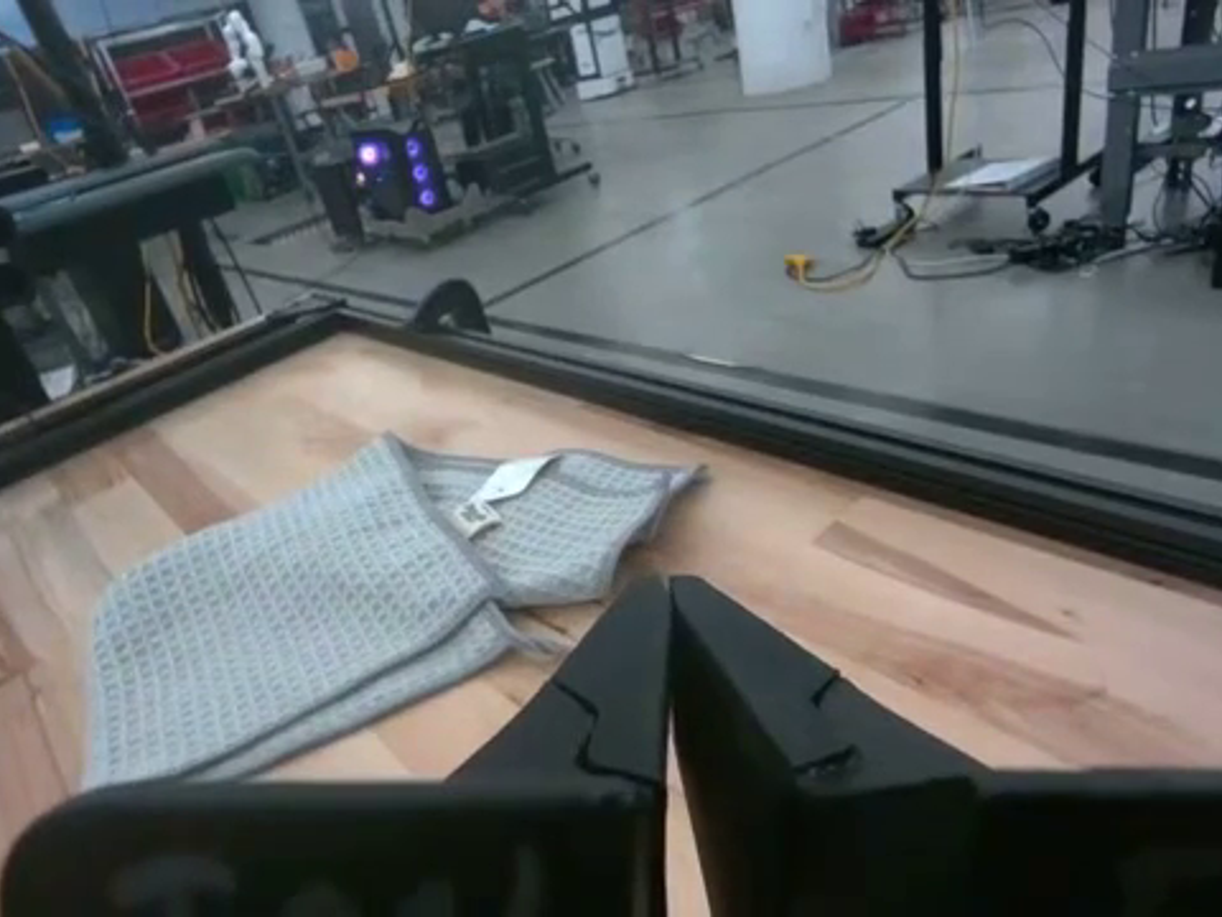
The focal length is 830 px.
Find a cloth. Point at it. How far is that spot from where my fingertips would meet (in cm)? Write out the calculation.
Where the fingertips would meet: pixel (662, 605), depth ≈ 10.9 cm
Cloth: pixel (316, 612), depth ≈ 37.2 cm
Ahead = object depth - fingertip depth = 37.2 - 10.9 = 26.3 cm
Right of the fingertips ≈ -13.0 cm
Down from the fingertips ≈ 4.8 cm
Distance = √(ahead² + right² + down²) = √(26.3² + (-13.0)² + 4.8²) = 29.7 cm
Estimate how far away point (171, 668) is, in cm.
36.6
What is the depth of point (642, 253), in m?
3.73
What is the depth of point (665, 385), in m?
0.48
